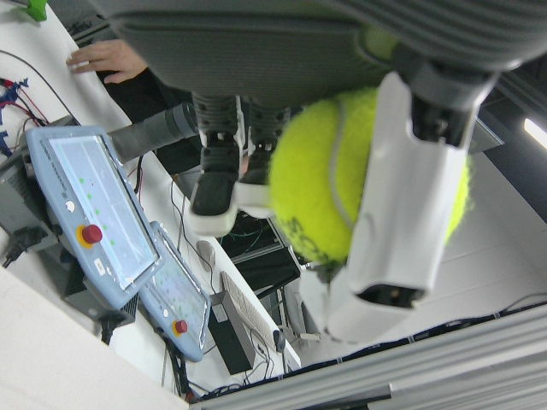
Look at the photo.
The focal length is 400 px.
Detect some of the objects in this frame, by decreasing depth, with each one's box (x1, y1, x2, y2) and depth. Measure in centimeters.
keyboard: [221, 272, 276, 351]; 137.5 cm
black box: [209, 291, 256, 374]; 110.3 cm

